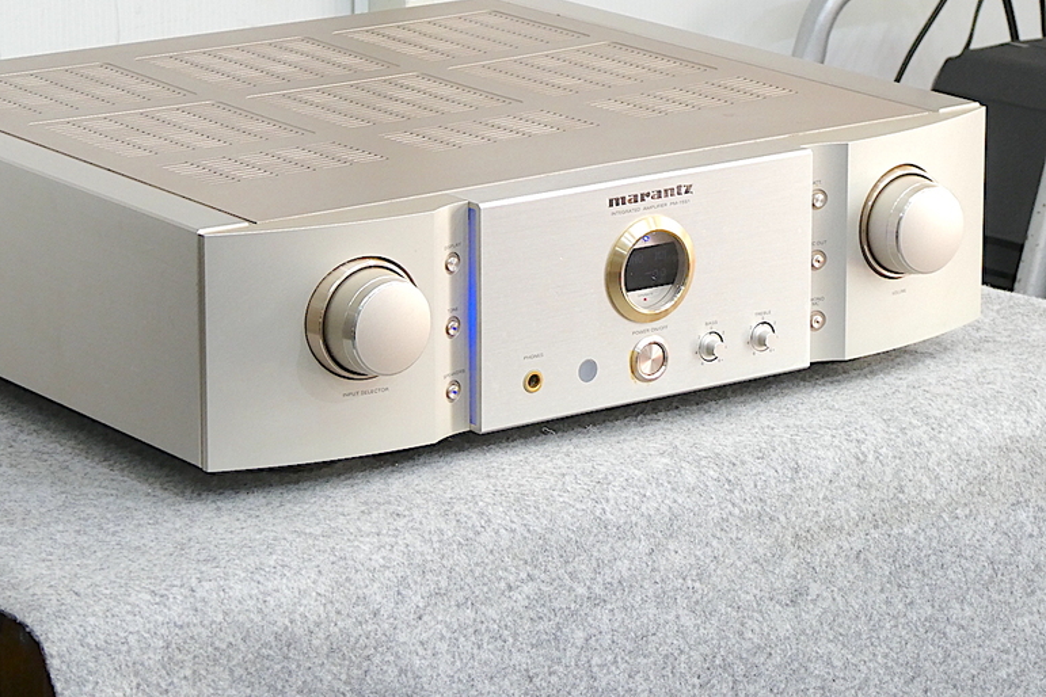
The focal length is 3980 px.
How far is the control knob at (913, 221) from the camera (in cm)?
184.0
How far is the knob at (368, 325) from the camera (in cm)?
167.2
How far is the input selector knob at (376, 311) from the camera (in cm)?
167.2
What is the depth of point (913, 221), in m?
1.828
